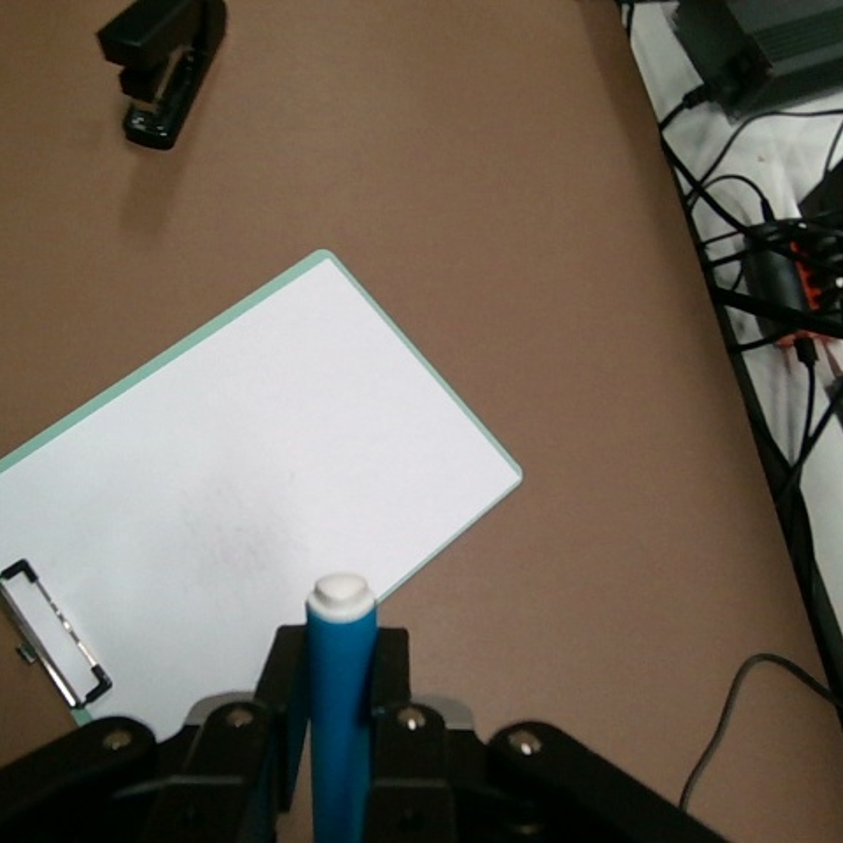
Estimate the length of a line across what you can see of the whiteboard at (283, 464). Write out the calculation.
Actual size ≈ 28.2 cm
Endpoints: (64, 615), (427, 366)
Size in the image = √((427 - 64)² + (615 - 366)²) = 440 px
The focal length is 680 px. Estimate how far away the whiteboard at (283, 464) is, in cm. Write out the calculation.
Depth = focal length × actual size / size in the image = 680 × 28.2 / 440 = 43.6 cm
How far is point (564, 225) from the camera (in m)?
0.530
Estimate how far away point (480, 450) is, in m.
0.466
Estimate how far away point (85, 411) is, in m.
0.447
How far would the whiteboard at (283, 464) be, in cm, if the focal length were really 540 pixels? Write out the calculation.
Depth = focal length × actual size / size in the image = 540 × 28.2 / 440 = 34.6 cm
